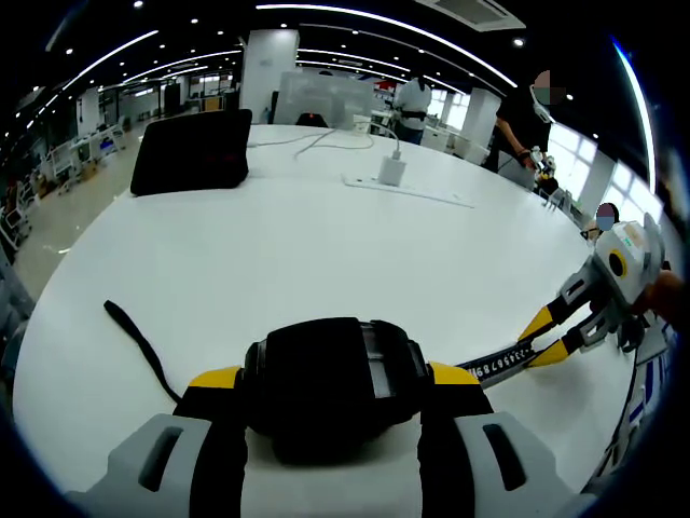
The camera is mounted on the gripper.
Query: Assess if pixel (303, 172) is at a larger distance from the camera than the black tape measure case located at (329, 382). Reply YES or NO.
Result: YES
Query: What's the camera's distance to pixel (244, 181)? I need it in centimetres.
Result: It's 36.4 cm away.
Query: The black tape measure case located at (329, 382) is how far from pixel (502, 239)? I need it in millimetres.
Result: Around 465 mm.
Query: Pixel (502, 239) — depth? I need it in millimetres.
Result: 376 mm.
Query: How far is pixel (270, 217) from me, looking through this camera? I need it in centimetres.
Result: The camera is 29.0 cm from pixel (270, 217).
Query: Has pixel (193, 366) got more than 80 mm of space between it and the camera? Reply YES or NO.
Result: YES
